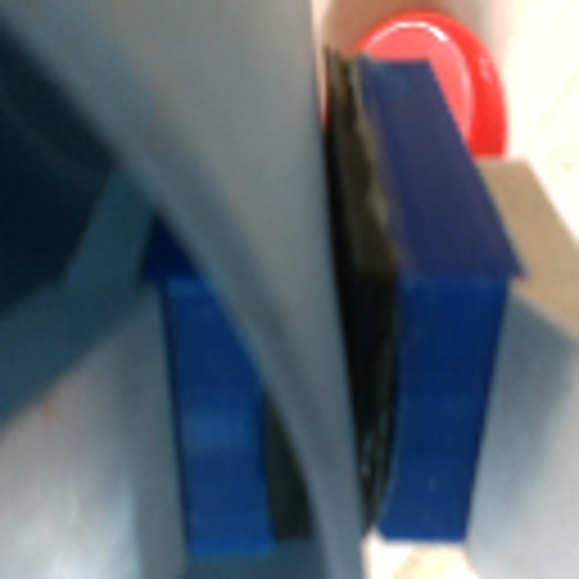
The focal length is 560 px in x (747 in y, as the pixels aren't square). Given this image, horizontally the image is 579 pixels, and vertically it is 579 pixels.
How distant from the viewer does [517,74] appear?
35.9 cm

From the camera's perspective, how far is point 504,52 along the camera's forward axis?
1.160 ft

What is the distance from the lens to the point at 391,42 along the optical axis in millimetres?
355

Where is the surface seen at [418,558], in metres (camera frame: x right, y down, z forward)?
(0.126, 0.199, 0.553)

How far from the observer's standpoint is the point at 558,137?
37.3 cm

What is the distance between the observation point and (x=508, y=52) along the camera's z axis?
354 millimetres

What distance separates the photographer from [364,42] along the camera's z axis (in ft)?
1.166

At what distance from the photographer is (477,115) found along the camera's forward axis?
0.364m

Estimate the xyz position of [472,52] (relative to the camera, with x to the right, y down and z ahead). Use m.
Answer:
(0.112, -0.108, 0.345)

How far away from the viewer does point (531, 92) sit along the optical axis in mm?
362

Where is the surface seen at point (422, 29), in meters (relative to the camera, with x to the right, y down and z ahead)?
(0.083, -0.121, 0.352)

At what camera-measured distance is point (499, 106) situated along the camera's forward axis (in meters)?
0.342
